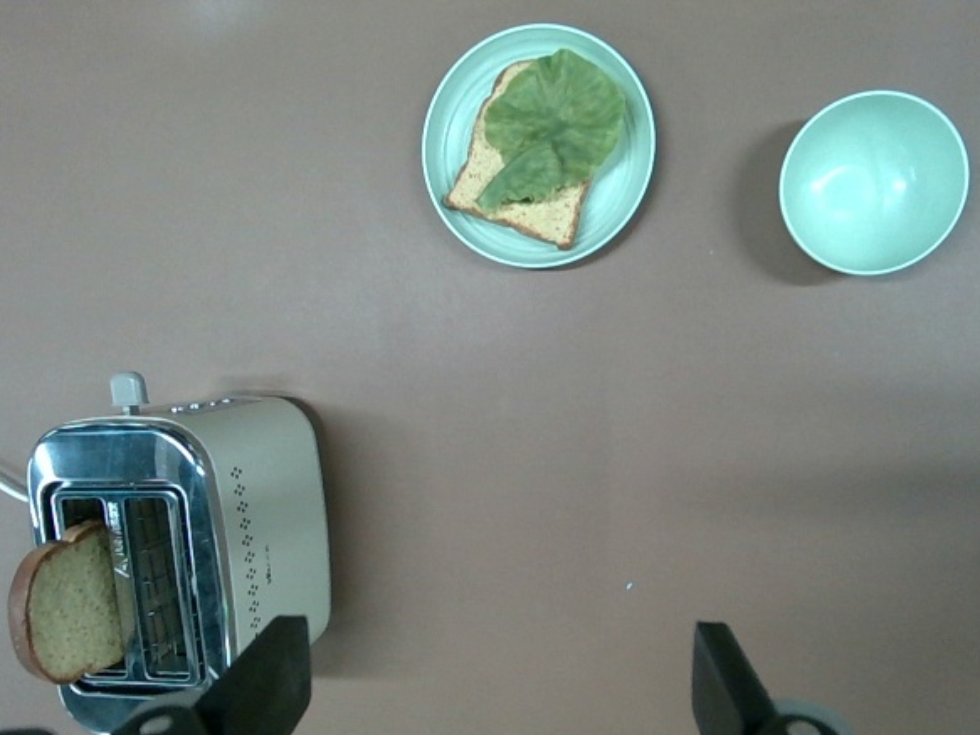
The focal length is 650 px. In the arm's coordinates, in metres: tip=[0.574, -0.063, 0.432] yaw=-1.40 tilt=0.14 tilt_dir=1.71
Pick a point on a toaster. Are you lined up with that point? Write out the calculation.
Toaster: pixel (207, 491)
Going straight down, the gripper lands at: (600, 438)
Error right in the image: about -0.268 m
Error up in the image: about -0.015 m
Image right, in the arm's axes = (cos(yaw), sin(yaw)) = (cos(-1.40), sin(-1.40)) = (0.170, -0.985)
Image up, in the arm's axes = (-sin(yaw), cos(yaw)) = (0.985, 0.170)
Move = error right * image right + error up * image up = -0.268 * (0.170, -0.985) + (-0.015) * (0.985, 0.170) = (-0.060, 0.261) m
New position = tip + move = (0.574, -0.063) + (-0.060, 0.261) = (0.514, 0.198) m
Length of the move = sqrt((-0.060)^2 + 0.261^2) = 0.268 m
Lined up (within 0.02 m)? 0.268 >= 0.02, so no
